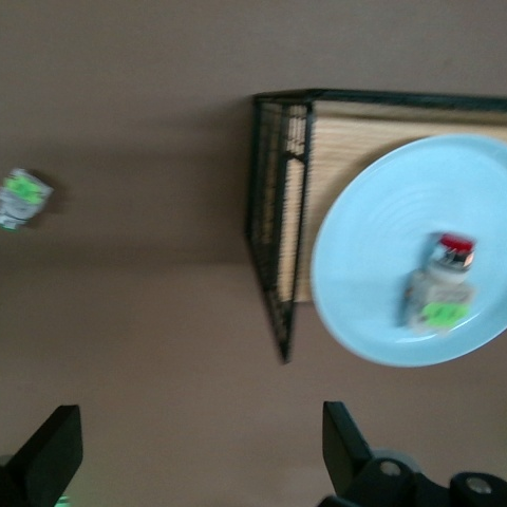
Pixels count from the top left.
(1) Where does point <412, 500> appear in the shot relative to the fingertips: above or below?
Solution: Below.
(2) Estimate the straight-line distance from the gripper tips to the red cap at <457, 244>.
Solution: About 9.0 in.
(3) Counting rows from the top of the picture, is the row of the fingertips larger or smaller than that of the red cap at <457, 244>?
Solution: Larger.
